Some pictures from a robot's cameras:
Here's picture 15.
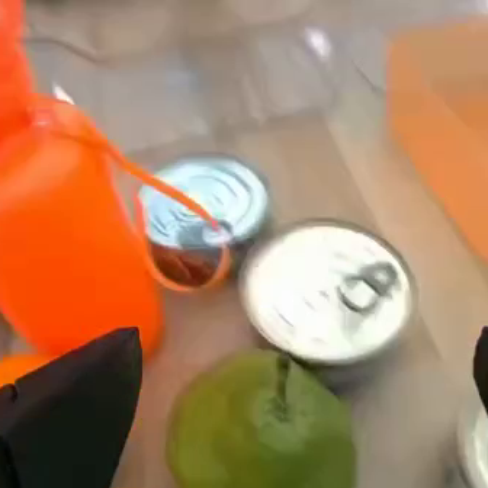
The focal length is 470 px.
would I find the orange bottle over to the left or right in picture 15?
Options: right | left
left

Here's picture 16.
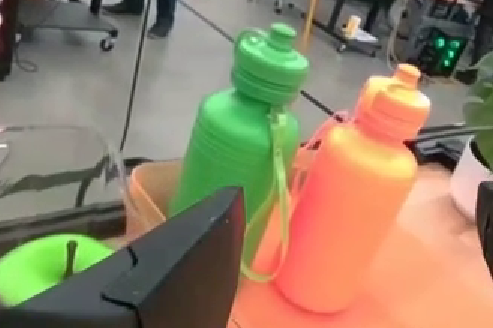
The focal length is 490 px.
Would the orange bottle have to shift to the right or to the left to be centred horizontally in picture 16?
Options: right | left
left

